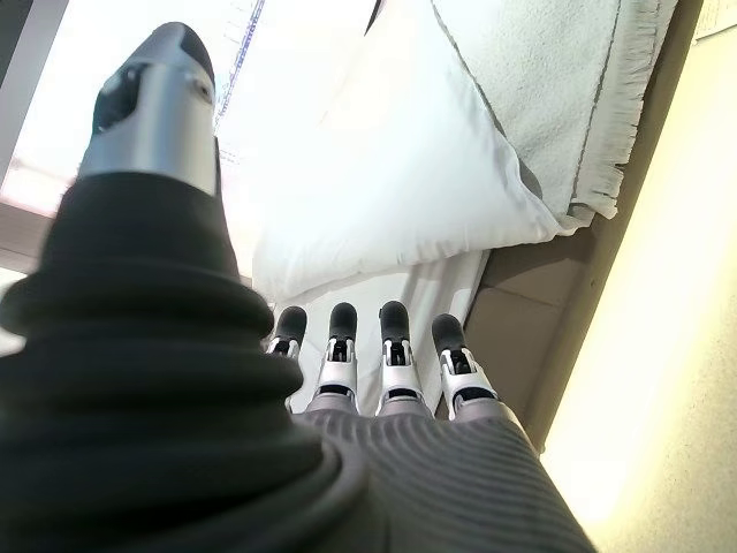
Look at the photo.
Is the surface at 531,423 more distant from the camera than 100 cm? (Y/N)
N
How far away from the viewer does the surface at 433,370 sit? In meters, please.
Approximately 0.696 m
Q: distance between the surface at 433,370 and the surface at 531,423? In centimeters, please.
Approximately 17.9 cm
